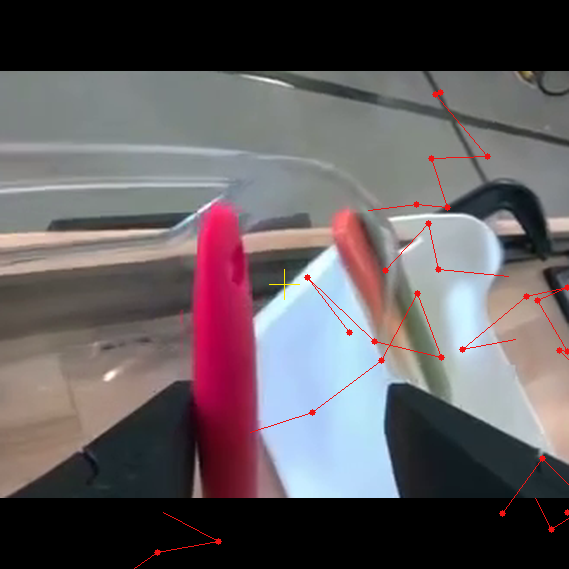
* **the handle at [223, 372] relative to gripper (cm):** 1.3 to the left; 1.3 up; 1.2 back
